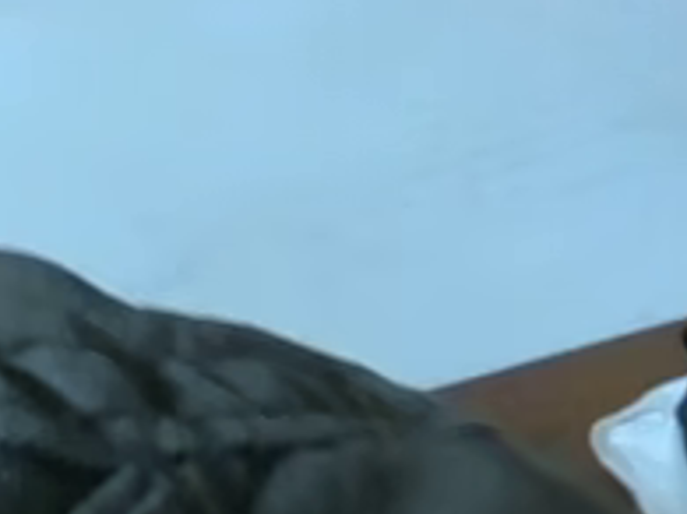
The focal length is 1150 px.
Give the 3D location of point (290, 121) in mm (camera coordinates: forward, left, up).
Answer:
(632, 31, 72)

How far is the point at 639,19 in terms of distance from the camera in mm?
618

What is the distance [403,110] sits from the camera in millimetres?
634

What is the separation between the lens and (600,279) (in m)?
0.704

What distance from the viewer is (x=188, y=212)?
0.657 metres

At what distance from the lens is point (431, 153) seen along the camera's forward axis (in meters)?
0.649

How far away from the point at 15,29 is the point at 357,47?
0.581 ft

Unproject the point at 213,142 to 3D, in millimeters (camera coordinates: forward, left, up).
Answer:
(635, 74, 62)

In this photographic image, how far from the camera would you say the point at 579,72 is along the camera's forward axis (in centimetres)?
63.0

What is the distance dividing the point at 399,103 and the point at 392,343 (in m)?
0.160

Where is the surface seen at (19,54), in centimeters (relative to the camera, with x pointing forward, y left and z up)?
(59.8, 17.2, 10.6)

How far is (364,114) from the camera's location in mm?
633

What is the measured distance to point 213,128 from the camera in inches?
24.84

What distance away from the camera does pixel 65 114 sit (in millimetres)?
618
